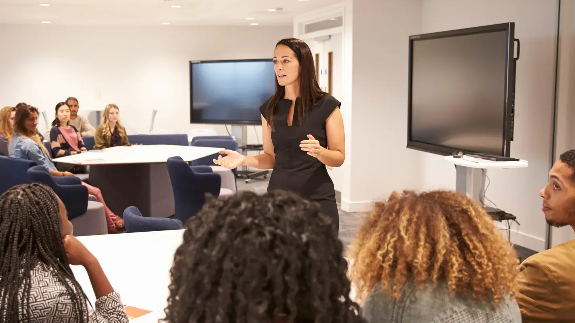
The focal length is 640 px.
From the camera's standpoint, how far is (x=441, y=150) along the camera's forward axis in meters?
6.00

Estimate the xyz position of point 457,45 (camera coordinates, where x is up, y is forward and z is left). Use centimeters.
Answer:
(104, 574, -152)

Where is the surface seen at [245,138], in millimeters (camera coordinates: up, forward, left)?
(424, 11544, 764)

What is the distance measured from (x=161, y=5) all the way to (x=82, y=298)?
856 cm

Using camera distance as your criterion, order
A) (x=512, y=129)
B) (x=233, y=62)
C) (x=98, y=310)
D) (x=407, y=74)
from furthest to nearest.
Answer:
(x=233, y=62) > (x=407, y=74) > (x=512, y=129) > (x=98, y=310)

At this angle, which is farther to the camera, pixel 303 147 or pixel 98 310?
pixel 303 147

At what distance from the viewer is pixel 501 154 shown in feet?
17.0

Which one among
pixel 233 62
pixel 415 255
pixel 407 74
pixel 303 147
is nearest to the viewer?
pixel 415 255

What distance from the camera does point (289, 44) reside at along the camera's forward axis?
3.10 meters

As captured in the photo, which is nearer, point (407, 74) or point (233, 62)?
point (407, 74)

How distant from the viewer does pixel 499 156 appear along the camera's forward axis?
5.20 m

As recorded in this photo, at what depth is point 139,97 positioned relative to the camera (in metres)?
12.6

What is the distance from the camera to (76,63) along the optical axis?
1237cm

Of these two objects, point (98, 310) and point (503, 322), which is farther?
point (98, 310)

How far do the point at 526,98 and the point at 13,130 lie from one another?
191 inches

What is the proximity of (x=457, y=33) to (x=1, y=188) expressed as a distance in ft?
14.0

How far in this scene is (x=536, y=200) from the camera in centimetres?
589

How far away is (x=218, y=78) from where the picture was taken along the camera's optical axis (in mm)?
11101

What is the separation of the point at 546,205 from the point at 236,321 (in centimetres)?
159

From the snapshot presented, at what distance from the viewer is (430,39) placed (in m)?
6.22

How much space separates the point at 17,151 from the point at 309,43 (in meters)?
5.00

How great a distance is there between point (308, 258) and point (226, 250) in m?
0.14

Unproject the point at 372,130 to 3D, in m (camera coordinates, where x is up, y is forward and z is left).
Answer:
(0.38, 7.76, -1.03)
